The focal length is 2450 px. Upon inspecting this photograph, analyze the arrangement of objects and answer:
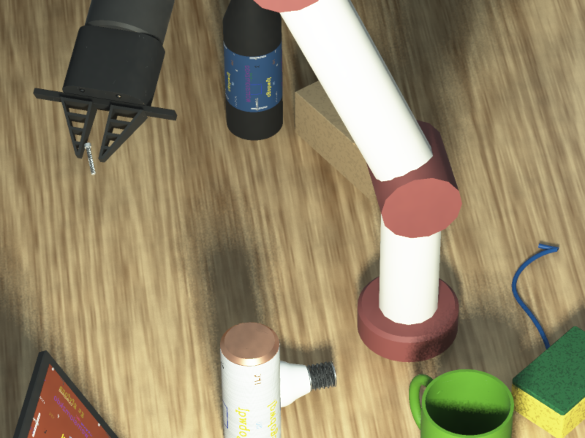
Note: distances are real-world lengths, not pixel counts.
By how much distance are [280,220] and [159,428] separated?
11.82 inches

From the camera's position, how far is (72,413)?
6.932 ft

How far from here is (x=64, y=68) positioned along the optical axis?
266.1 cm

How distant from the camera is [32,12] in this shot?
273.0cm

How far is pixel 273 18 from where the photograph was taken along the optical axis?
2482 millimetres

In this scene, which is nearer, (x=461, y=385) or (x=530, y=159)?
(x=461, y=385)

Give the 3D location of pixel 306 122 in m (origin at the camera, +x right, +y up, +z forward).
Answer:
(0.015, 0.101, 2.550)

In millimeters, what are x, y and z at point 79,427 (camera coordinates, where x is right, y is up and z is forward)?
(-184, -180, 2118)

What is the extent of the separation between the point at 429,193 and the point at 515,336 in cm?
23.6

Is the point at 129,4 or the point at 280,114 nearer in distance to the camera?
the point at 129,4

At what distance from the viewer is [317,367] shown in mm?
2300

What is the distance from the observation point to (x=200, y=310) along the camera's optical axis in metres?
2.40

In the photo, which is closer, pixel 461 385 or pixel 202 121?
pixel 461 385

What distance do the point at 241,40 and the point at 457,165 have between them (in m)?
0.26

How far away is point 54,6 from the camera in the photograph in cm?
273.7

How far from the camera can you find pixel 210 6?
2.73 m

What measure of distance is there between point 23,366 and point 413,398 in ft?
1.26
